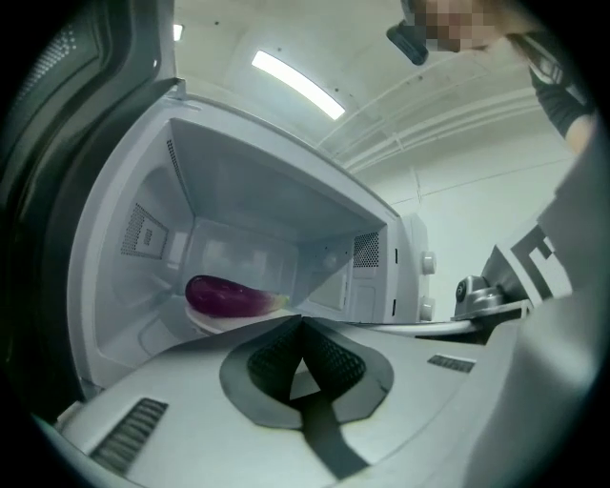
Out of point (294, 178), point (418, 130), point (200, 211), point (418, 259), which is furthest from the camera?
point (418, 130)

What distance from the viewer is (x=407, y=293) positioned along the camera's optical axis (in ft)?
0.605

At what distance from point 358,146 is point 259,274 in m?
2.886

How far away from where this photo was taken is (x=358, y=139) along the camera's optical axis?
2109mm

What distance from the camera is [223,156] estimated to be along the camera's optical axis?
0.111 metres

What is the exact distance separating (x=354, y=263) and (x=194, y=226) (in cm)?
33.4

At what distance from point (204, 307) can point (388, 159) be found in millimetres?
3032

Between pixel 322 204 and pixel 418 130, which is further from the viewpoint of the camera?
pixel 418 130

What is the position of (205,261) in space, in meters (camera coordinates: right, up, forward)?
(-0.226, -0.039, 0.285)

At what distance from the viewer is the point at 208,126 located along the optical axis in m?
0.080

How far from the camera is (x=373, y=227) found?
0.704ft

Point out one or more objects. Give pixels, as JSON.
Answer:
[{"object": "purple eggplant", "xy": [229, 297]}]

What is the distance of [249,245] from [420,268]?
0.356 metres

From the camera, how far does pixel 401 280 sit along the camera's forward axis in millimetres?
196

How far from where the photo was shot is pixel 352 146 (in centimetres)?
222.4

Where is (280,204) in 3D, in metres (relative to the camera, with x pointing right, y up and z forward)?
(-0.035, 0.056, 0.197)

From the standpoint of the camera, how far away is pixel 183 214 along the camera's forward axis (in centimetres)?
20.3

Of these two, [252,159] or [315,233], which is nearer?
[252,159]
